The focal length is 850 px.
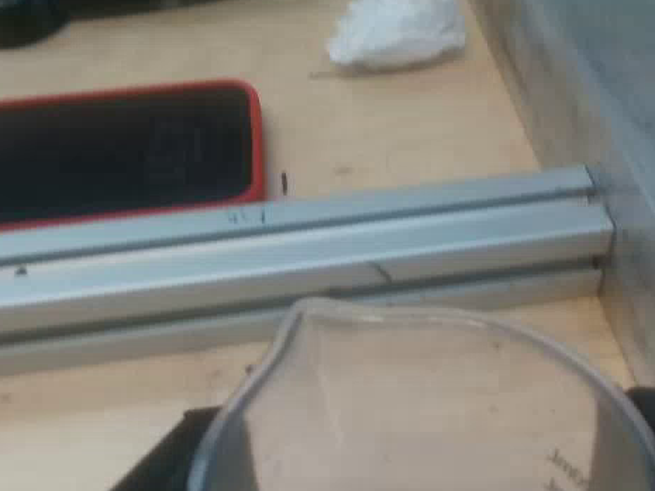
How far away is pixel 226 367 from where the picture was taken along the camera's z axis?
0.242 meters

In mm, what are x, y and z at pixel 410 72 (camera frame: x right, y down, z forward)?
(33, -69, 342)

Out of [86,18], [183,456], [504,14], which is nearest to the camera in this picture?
[183,456]

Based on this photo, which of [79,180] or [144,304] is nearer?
[144,304]

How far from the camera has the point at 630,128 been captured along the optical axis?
234 millimetres

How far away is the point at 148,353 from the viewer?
0.246 meters

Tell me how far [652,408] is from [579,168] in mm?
166

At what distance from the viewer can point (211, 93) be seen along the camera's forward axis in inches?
12.31

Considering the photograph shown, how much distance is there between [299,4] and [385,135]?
0.101 m

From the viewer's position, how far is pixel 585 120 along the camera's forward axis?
0.252 metres

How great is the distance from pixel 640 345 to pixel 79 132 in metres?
0.195

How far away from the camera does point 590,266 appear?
9.83 inches

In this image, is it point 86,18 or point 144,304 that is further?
point 86,18

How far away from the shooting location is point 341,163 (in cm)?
30.4

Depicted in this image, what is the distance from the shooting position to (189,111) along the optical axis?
0.305 m

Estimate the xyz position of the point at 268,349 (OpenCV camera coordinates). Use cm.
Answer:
(-1.7, 2.9, 24.2)

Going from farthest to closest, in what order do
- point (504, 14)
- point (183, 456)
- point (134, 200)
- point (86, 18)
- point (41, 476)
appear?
point (86, 18) > point (504, 14) > point (134, 200) > point (41, 476) > point (183, 456)

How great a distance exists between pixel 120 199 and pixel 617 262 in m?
0.152

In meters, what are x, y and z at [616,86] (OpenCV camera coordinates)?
(0.085, -0.047, 0.249)

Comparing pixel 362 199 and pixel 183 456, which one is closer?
pixel 183 456

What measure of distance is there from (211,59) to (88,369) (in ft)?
0.515

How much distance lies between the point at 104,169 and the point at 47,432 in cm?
9.2

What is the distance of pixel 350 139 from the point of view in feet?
1.028
